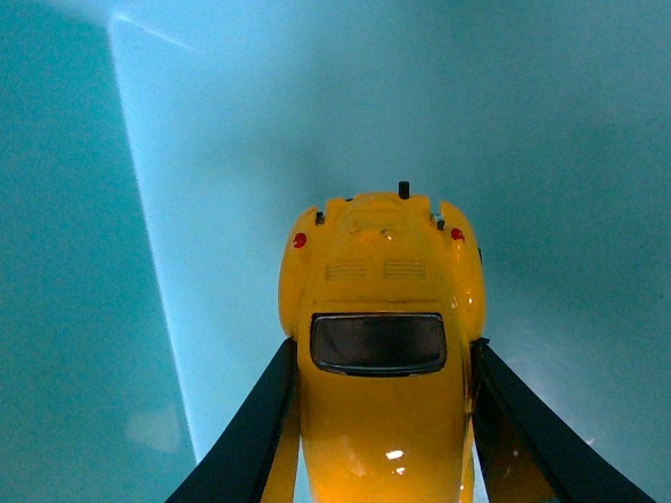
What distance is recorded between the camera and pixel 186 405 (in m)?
0.18

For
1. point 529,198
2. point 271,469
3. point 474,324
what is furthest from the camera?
point 529,198

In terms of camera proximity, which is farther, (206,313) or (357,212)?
(206,313)

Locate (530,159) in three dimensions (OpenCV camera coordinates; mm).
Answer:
(59, -28, 138)

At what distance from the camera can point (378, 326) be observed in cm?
8.4

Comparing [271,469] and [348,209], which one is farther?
[348,209]

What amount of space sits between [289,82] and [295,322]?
9.6 cm

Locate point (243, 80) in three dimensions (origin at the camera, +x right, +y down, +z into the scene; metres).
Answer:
(-0.033, -0.061, 0.161)

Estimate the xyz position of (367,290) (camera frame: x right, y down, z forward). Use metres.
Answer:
(0.006, 0.007, 0.086)

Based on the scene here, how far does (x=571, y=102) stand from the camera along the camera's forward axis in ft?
0.44

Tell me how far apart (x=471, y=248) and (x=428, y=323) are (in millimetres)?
20

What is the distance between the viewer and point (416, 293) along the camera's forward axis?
85 millimetres

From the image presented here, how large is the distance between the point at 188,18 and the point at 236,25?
0.02 m

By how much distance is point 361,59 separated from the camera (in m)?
0.15

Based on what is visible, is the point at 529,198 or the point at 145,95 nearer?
the point at 529,198

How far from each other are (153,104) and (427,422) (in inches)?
6.00

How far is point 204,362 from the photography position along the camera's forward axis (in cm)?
18.1

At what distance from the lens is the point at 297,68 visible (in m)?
0.15

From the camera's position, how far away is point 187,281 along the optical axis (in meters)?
0.18

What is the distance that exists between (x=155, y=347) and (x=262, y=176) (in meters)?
0.08

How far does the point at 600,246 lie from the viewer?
5.32 inches

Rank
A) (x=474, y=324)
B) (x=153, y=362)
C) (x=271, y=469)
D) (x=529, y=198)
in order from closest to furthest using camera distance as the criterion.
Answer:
(x=271, y=469)
(x=474, y=324)
(x=529, y=198)
(x=153, y=362)

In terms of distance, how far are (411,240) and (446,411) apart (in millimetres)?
32
